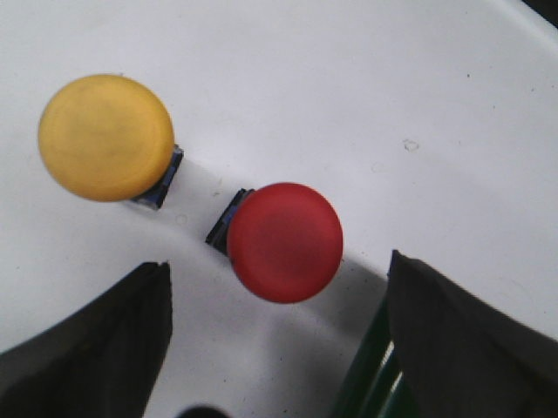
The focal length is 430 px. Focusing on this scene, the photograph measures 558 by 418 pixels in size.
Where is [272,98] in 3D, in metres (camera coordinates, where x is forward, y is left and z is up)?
(0.220, 0.004, 0.047)

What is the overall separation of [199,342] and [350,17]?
18.5cm

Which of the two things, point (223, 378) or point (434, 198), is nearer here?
point (223, 378)

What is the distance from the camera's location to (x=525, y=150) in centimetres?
25.2

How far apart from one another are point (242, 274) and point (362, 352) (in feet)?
0.185

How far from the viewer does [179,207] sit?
0.204 metres

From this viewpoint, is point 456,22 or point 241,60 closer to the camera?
point 241,60

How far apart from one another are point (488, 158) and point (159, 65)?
7.34 inches

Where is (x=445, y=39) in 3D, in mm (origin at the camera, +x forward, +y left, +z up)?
(247, -95, 86)

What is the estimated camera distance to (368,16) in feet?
0.780

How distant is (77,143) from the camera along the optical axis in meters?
0.126

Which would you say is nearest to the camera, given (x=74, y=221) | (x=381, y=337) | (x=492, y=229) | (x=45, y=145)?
(x=45, y=145)

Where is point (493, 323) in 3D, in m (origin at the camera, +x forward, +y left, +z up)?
(0.083, -0.041, -0.026)

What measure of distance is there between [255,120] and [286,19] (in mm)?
58

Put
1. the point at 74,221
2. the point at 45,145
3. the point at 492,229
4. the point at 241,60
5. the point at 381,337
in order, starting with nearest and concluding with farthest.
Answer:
the point at 45,145 → the point at 381,337 → the point at 74,221 → the point at 241,60 → the point at 492,229

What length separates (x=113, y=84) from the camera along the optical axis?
13.0cm

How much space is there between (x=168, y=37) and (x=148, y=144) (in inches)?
4.04

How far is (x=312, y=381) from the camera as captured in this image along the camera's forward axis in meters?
0.210

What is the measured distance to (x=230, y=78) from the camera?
0.216m

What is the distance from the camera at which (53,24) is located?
0.200 meters

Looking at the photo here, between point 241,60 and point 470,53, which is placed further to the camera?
point 470,53

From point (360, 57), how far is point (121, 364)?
0.197 meters

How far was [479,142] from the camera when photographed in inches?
9.67
